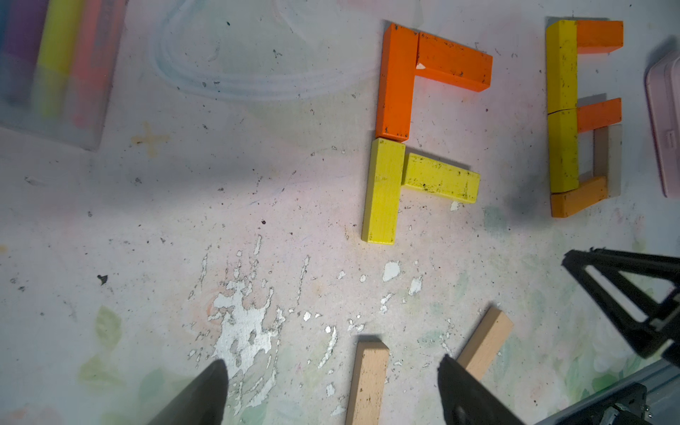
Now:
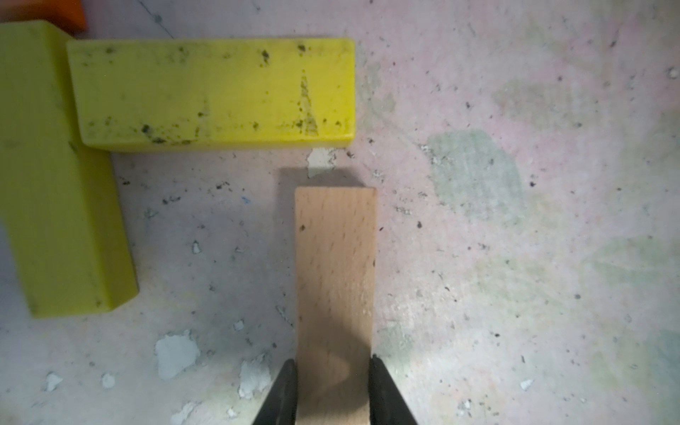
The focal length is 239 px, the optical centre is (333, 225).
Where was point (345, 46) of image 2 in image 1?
[478, 176]
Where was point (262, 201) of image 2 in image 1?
[435, 216]
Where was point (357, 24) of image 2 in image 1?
[475, 165]
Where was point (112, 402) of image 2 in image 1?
[361, 289]
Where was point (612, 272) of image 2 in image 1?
[524, 265]
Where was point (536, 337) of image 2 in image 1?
[501, 285]
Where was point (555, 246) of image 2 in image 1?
[511, 252]
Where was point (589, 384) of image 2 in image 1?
[513, 307]
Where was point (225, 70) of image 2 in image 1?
[447, 173]
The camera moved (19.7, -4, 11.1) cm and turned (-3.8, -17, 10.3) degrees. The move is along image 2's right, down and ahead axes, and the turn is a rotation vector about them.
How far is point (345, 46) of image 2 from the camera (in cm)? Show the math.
In image 1: (478, 176)
Lens distortion: small, but non-square pixels can throw off triangulation
Estimated depth ≈ 7.6 cm
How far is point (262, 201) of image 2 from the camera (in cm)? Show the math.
In image 1: (435, 216)
Lens distortion: small
Without the rotation = (435, 216) rotated by (3.8, 17, -10.3) degrees = (529, 167)
Disparity in x = 529 - 262 = 267 px
Pixels from centre = 529 - 333 = 196 px
Depth = (focal length * move right - pixels from centre * move ahead) / disparity = (239 * 19.7 - 196 * 11.1) / 267 = (4708.3 - 2175.6) / 267 = 2532.7 / 267 = 9.5 cm
